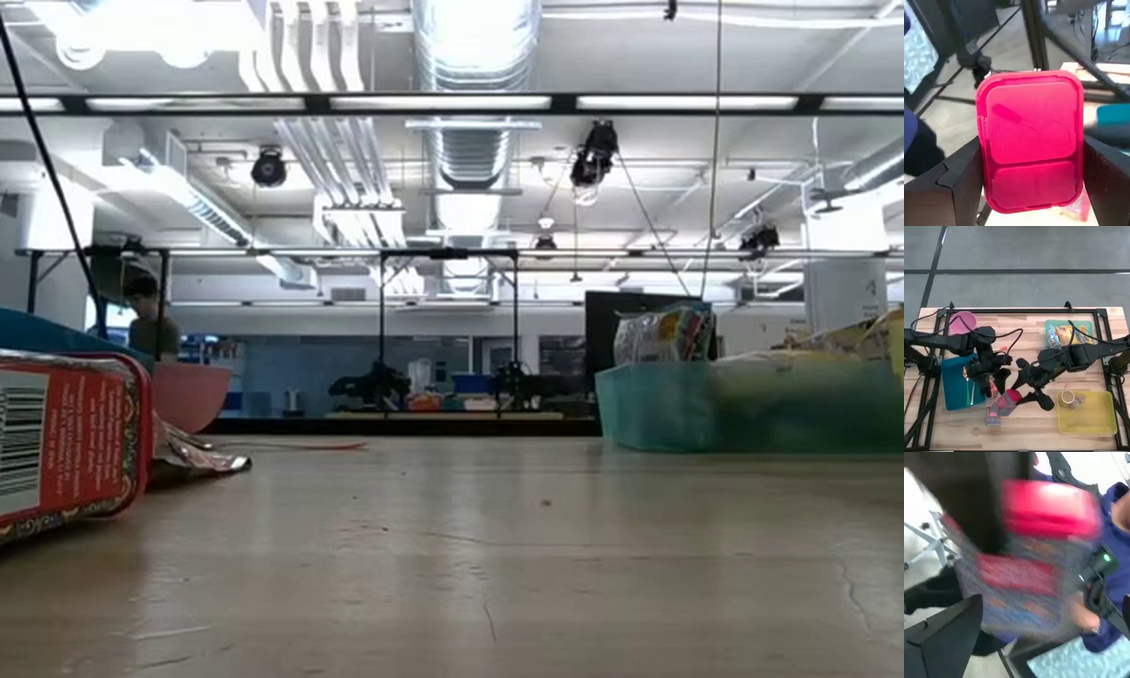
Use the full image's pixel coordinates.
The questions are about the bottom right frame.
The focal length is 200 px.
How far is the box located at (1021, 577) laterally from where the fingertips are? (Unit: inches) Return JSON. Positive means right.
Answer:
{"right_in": -0.7}
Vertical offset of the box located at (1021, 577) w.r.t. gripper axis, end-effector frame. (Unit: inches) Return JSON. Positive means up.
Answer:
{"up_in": 0.6}
